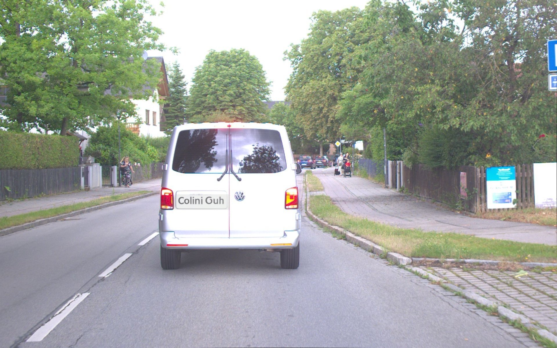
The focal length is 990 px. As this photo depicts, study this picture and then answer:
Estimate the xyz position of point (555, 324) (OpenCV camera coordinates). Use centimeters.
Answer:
(255, 140, 909)

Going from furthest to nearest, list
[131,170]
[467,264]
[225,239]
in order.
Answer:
[131,170], [467,264], [225,239]

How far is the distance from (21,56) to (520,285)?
31333 mm

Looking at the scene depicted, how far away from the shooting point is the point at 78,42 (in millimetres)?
44605

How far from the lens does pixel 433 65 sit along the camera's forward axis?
2302 cm

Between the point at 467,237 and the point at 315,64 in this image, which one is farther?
the point at 315,64

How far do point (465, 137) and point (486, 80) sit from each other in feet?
5.96

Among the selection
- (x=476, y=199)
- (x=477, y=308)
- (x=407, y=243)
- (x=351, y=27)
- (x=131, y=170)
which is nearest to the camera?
(x=477, y=308)

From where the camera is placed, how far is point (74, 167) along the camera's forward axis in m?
40.7

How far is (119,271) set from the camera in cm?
1371

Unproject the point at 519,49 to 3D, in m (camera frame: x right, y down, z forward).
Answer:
(5.10, -2.52, 20.85)

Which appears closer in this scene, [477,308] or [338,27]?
[477,308]

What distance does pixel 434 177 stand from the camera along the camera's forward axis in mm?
29135

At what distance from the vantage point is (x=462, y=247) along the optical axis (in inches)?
589

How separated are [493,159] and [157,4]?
80.1 feet

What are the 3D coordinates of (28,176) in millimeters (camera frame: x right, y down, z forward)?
(-8540, 206, 34190)

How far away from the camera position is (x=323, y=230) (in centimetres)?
2055

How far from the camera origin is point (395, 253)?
48.0 ft

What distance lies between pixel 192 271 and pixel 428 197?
1822cm

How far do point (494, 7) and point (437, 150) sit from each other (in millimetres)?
6345

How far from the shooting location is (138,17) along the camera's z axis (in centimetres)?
4196

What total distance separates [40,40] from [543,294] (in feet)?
113

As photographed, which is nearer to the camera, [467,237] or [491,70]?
[467,237]
